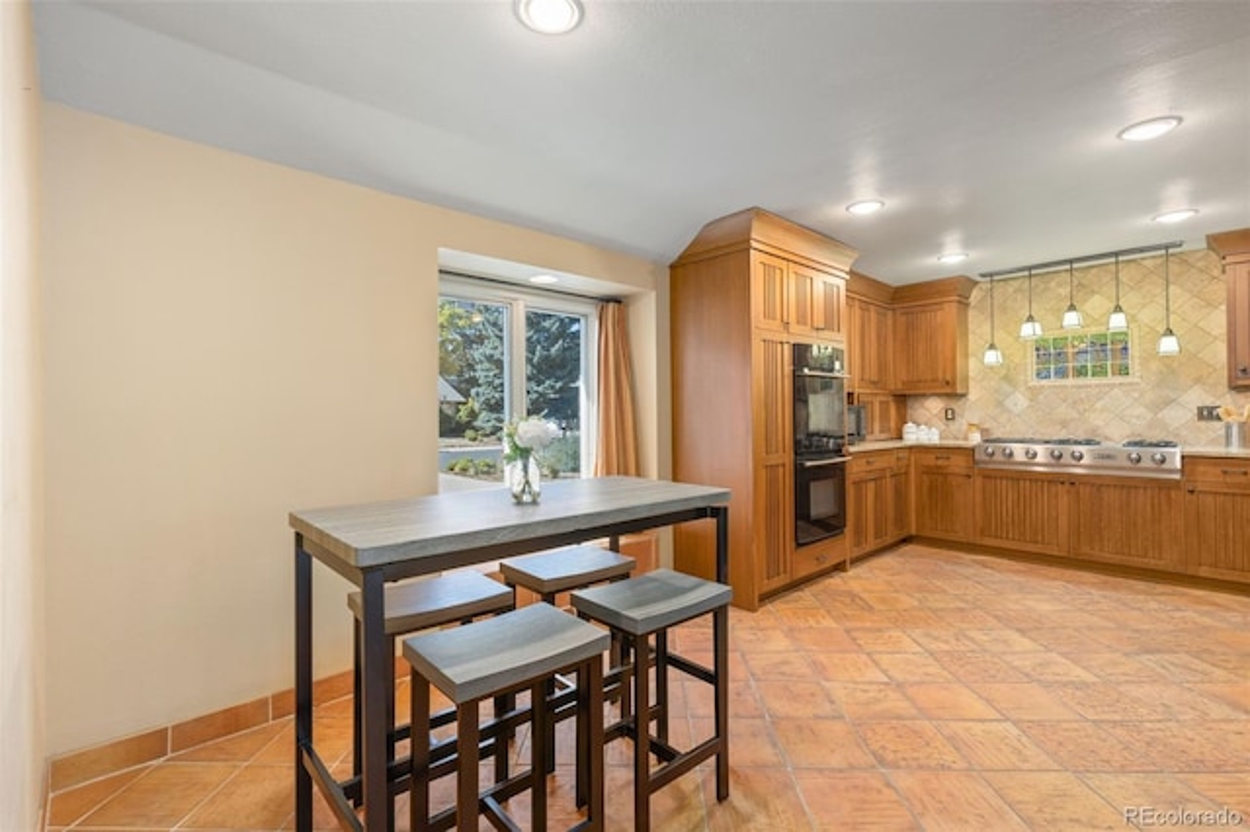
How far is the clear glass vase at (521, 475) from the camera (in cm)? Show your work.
Edges: (529, 453), (529, 503)
True size ≈ 16.6 cm
Apparent size = 503 − 453 = 50 px
Focal length ≈ 560 px
Depth = focal length × true size ÷ apparent size = 560 × 16.6 ÷ 50 = 185.9 cm
